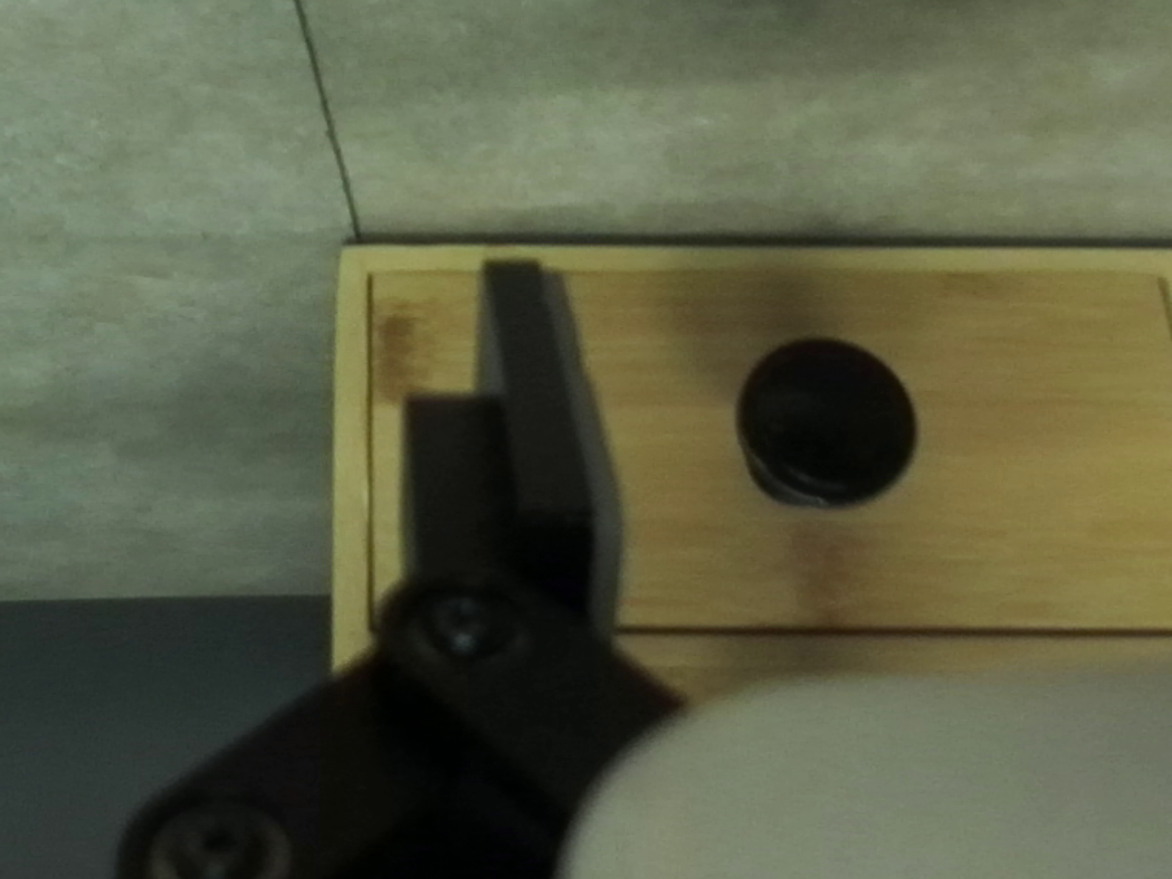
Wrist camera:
1. Is the round knob more than 2 inches wide, edge to edge? Answer yes or no.
no
